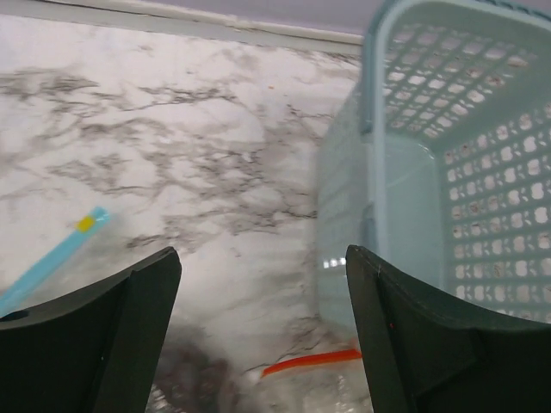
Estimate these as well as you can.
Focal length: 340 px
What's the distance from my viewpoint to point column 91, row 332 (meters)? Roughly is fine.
0.08 m, roughly.

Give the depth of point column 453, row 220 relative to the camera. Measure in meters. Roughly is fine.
Roughly 0.40 m from the viewpoint.

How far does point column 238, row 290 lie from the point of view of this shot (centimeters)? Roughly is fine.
Roughly 33 cm.

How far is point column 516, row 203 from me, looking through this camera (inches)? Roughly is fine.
The depth is 12 in.

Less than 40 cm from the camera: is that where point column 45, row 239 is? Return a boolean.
true

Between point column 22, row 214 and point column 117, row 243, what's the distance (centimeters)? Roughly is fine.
The distance is about 9 cm.

